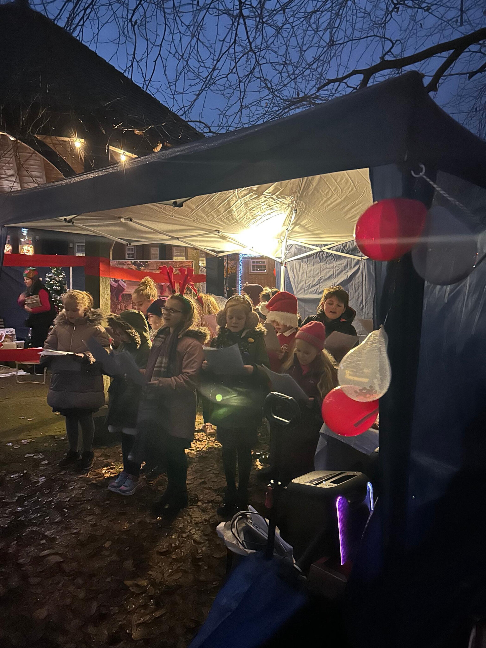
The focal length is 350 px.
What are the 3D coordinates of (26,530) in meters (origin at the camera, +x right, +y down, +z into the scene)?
(-1.57, 1.50, 2.56)

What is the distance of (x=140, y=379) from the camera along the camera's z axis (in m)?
2.67

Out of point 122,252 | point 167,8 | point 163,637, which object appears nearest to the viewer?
point 163,637

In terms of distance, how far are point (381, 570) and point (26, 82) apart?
5205 mm

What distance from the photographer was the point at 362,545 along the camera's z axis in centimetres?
145

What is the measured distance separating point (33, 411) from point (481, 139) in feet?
19.2

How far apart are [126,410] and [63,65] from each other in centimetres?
314

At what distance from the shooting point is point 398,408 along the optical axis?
1.42 metres

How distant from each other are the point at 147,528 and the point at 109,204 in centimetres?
228

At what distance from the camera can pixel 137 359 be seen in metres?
3.16

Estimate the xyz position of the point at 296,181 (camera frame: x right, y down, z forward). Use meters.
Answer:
(0.54, -1.45, 3.57)

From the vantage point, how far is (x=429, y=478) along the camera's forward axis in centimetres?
147

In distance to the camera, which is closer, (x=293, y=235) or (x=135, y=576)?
(x=135, y=576)

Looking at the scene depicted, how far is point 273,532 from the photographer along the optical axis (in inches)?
60.1

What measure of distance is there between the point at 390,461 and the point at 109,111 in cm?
825

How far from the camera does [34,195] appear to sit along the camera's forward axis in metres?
2.46

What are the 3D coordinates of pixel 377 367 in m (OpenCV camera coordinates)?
(0.54, 0.17, 1.43)

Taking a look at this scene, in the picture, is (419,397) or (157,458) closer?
(419,397)

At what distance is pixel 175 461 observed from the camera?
8.89 feet

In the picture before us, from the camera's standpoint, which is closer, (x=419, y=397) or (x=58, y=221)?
(x=419, y=397)

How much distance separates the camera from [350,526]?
63.0 inches

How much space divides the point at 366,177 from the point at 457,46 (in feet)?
4.04

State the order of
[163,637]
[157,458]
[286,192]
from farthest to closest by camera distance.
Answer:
[286,192], [157,458], [163,637]
